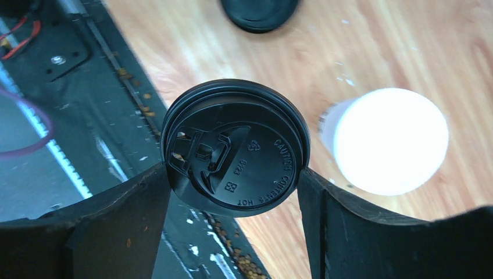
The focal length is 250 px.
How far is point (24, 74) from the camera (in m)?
0.30
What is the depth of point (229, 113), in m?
0.13
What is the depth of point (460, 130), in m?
0.31
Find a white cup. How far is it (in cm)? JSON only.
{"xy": [384, 130], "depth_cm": 20.1}
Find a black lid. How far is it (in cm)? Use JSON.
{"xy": [235, 139], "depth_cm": 13.4}
